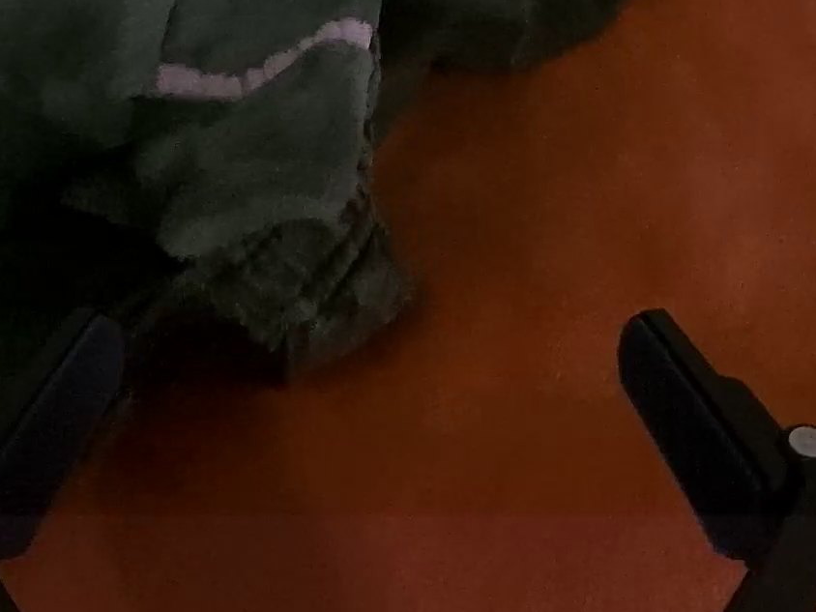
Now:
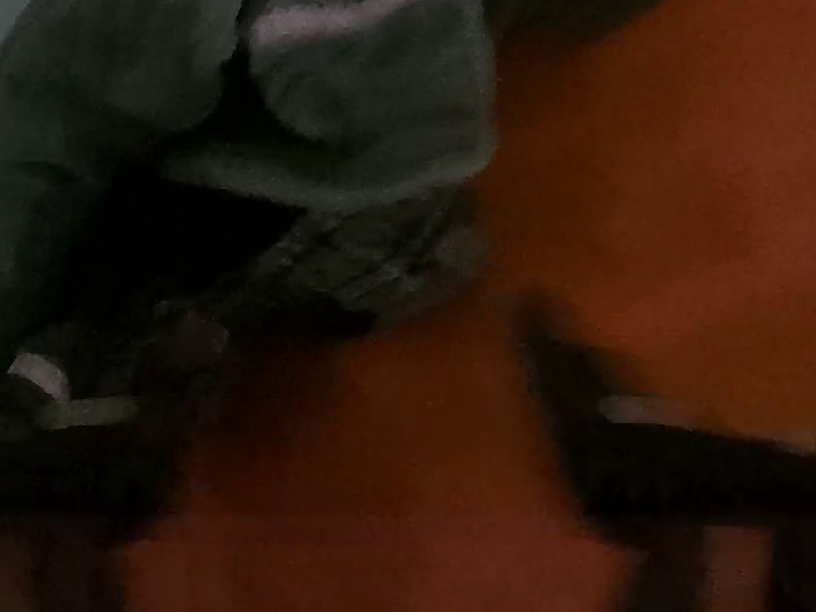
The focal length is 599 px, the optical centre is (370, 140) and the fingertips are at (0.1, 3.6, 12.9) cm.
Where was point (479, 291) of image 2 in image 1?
[398, 332]
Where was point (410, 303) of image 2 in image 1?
[326, 343]
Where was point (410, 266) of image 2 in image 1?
[323, 306]
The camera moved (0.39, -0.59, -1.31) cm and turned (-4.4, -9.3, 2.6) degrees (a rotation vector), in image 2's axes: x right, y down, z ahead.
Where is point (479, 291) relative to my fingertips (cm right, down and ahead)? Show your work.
Match in image 1: (398, 332)
Lens distortion: too large to triangulate
Depth by eye ≈ 23.0 cm
Right of the camera ≈ 4.3 cm
Down from the camera ≈ 6.0 cm
From the fingertips = (right, down, depth) − fingertips = (4.3, 6.0, 23.0) − (0.1, 3.6, 12.9) = (4.2, 2.4, 10.1) cm
Between the fingers? no
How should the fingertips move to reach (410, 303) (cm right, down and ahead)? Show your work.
Match in image 1: (326, 343)
Lens distortion: too large to triangulate
Depth by eye ≈ 22.3 cm
Right of the camera = (x − centre x) × depth ÷ focal length = (410 − 370) × 22.3 ÷ 599 = 1.5 cm
Down from the camera = (y − centre y) × depth ÷ focal length = (303 − 140) × 22.3 ÷ 599 = 6.1 cm
From the fingertips = (right, down, depth) − fingertips = (1.5, 6.1, 22.3) − (0.1, 3.6, 12.9) = (1.4, 2.5, 9.4) cm
Between the fingers? no
